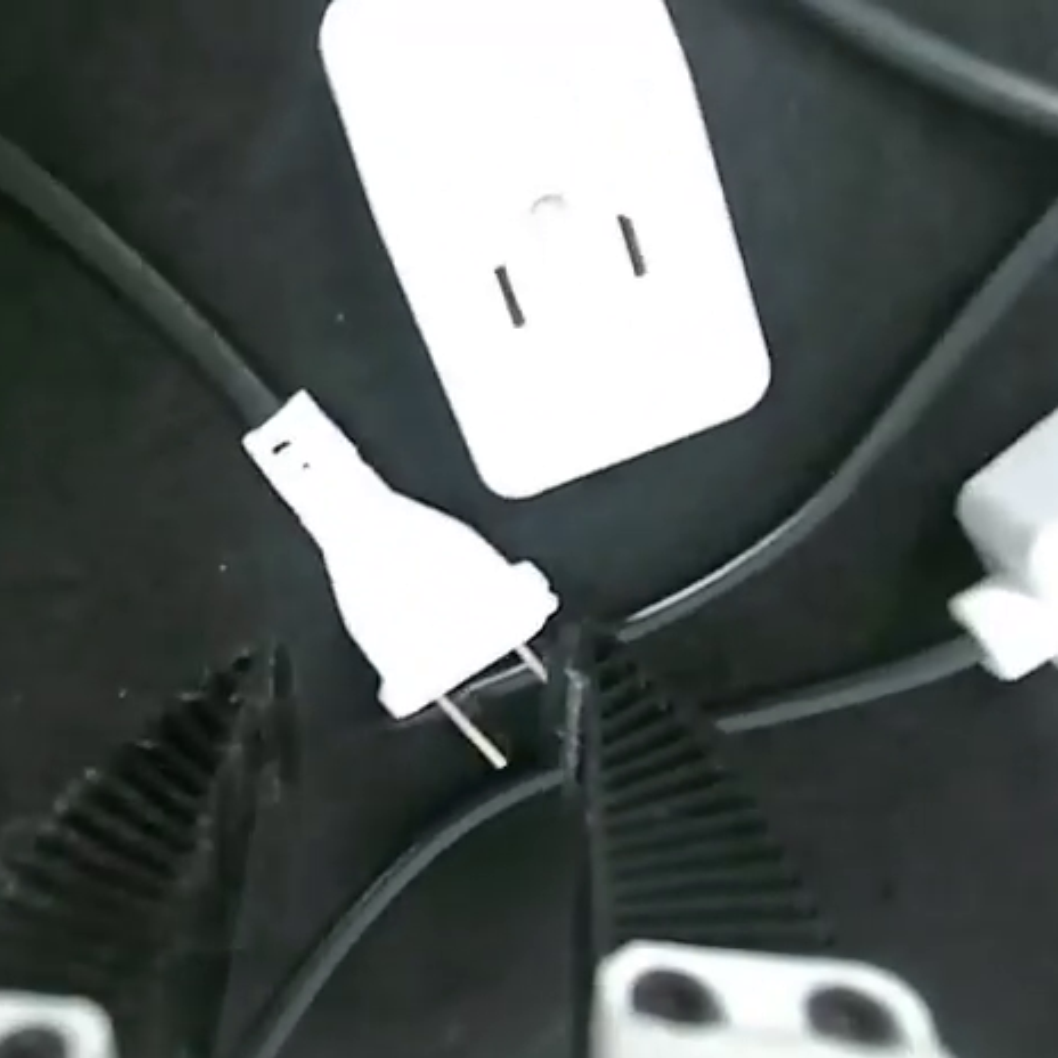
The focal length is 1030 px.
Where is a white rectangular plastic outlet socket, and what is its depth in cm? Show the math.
Pixel: (546, 231)
Opposite edges: (392, 262), (711, 159)
Apparent size = √((711 − 392)² + (262 − 159)²) = 335 px
Actual size ≈ 3.3 cm
Distance from the camera = focal length × actual size / apparent size = 1030 × 3.3 / 335 = 10.1 cm
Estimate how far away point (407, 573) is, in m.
0.13
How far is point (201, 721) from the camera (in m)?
0.11
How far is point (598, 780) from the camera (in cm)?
10.1
